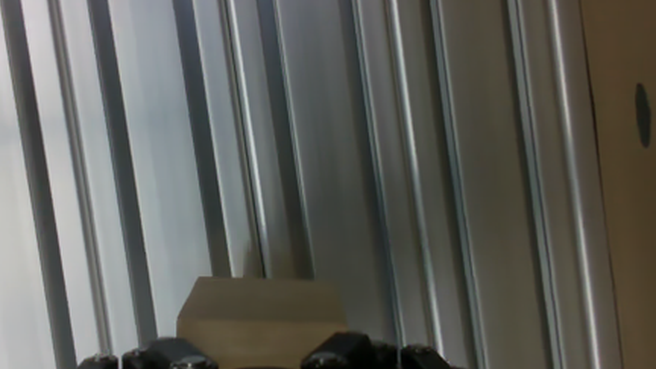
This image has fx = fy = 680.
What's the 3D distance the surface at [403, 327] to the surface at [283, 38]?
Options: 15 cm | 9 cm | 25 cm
15 cm

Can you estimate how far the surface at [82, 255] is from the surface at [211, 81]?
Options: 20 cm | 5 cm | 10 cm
10 cm

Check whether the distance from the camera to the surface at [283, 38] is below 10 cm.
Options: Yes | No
No

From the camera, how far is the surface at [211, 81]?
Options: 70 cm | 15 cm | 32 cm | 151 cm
32 cm

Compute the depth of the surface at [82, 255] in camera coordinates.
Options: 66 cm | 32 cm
32 cm

